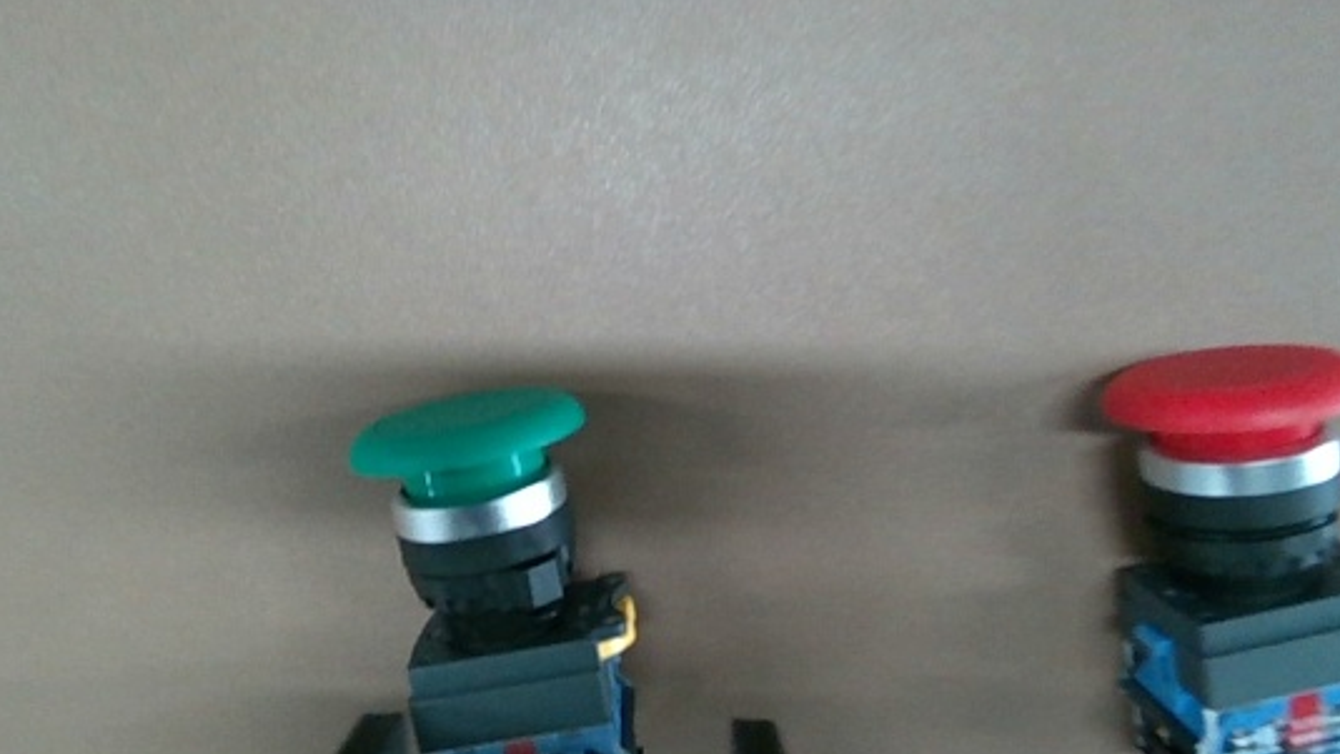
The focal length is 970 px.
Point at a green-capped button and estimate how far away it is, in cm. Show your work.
Location: (472, 447)
Edge pixels: (355, 471), (579, 426)
Apparent span = √((579 - 355)² + (471 - 426)²) = 228 px
Actual span ≈ 3.7 cm
Distance = focal length × actual span / apparent span = 970 × 3.7 / 228 = 15.7 cm
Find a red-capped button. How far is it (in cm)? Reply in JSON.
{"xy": [1241, 402], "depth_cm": 15.3}
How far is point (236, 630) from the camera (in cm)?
18.6
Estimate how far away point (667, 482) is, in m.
0.182
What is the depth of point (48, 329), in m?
0.178
